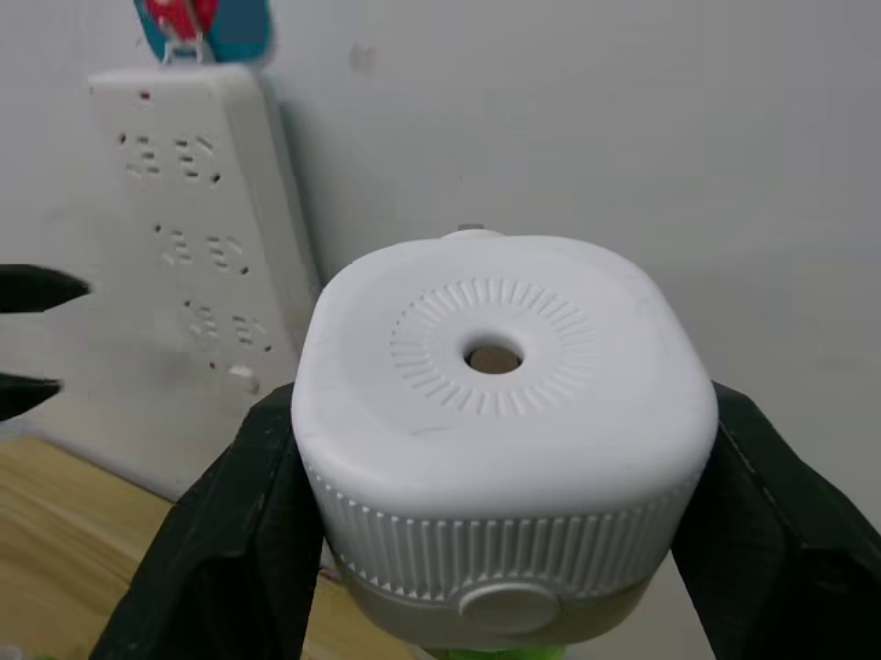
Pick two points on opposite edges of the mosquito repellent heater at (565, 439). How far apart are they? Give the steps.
Actual span ≈ 5.0 cm
Opposite edges: (296, 439), (712, 439)
Span in pixels = 712 - 296 = 416 px
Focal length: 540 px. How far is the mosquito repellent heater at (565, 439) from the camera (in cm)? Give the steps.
Depth = focal length · actual span / span in pixels = 540 · 5.0 / 416 = 6.5 cm
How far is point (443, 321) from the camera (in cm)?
8.1
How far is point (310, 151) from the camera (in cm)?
25.0
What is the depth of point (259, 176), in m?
0.229
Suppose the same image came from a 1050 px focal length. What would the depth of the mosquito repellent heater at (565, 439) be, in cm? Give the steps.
Depth = focal length · actual span / span in pixels = 1050 · 5.0 / 416 = 12.6 cm
